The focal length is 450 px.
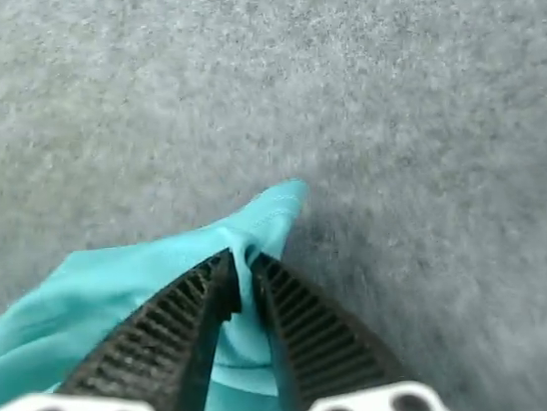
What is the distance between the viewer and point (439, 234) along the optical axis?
16.1 centimetres

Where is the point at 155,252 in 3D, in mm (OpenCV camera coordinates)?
(-41, 16, 158)

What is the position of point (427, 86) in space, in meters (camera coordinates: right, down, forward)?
(0.055, -0.043, 0.162)

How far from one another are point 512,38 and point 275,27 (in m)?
0.085

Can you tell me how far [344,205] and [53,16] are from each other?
15.7cm

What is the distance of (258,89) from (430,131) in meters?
0.067

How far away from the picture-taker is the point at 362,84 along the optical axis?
0.551ft

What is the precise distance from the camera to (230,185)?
0.594 ft

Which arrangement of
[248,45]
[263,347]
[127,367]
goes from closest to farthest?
[127,367] → [263,347] → [248,45]

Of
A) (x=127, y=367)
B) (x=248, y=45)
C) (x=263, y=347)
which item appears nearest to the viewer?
(x=127, y=367)

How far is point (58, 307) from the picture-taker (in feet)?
0.528

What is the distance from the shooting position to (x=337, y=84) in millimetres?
170

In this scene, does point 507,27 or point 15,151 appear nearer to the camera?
point 507,27

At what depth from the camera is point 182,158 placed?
18.7cm

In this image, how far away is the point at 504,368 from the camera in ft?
0.509

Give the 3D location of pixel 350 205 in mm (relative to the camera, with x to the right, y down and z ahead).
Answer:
(29, 0, 169)

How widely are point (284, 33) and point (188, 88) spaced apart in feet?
0.149

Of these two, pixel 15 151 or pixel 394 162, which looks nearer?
pixel 394 162

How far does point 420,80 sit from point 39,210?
173 millimetres

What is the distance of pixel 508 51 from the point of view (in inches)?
6.13

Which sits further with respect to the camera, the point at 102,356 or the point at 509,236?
the point at 509,236

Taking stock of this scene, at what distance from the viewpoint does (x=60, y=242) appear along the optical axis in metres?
0.204

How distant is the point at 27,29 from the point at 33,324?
0.135m
